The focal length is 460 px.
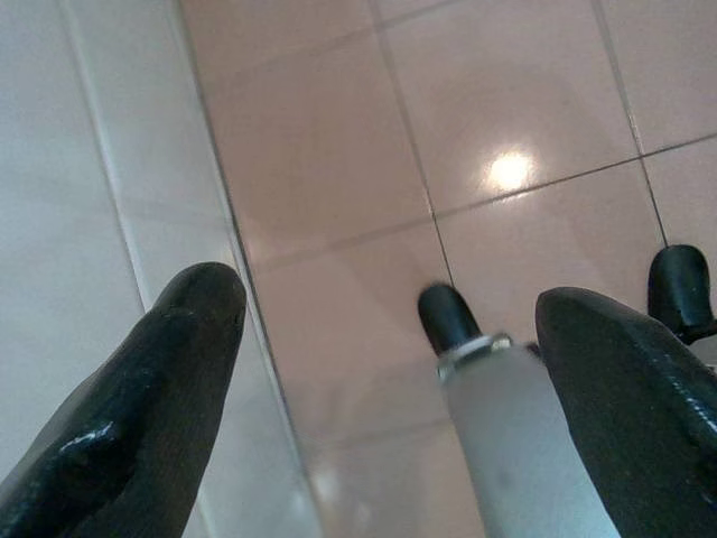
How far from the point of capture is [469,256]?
645 mm

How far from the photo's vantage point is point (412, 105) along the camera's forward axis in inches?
25.76

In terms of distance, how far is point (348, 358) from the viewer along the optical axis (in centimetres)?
67.9

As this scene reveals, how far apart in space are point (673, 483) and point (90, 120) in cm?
54.8

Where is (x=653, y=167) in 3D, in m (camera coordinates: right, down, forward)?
(0.390, -0.135, 0.606)

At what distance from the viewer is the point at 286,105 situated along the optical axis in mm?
676

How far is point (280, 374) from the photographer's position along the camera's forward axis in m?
0.699

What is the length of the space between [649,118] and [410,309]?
0.413 m

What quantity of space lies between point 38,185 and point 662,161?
0.709 metres

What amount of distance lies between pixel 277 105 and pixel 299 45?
0.094 m

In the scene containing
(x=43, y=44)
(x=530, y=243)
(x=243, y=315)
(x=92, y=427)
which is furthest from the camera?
(x=530, y=243)

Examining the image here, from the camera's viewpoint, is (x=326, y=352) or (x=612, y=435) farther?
(x=326, y=352)

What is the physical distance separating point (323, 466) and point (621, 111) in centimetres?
65.9

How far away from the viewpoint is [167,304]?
0.257ft

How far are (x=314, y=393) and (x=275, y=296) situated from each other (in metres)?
0.158

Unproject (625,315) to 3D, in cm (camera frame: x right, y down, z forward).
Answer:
(4.4, 0.8, 7.6)

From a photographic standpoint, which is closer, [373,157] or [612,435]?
[612,435]

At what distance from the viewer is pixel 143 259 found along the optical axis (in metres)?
0.480

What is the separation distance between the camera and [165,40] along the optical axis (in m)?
0.702

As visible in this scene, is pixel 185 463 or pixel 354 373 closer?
pixel 185 463

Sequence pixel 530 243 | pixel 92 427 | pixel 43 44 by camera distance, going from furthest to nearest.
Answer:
pixel 530 243
pixel 43 44
pixel 92 427

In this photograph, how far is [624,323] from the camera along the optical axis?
74mm

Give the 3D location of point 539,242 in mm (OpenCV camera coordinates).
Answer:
(247, -36, 631)
